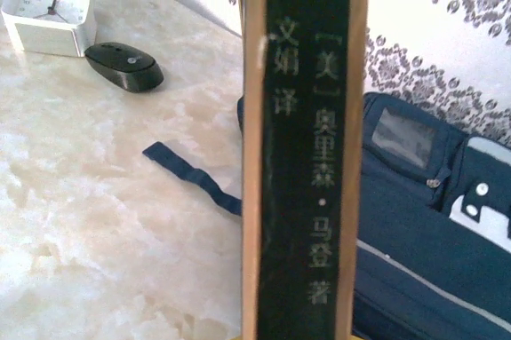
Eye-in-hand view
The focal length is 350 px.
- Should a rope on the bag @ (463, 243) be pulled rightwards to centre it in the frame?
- No.
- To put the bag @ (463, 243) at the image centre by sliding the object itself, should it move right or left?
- Left.
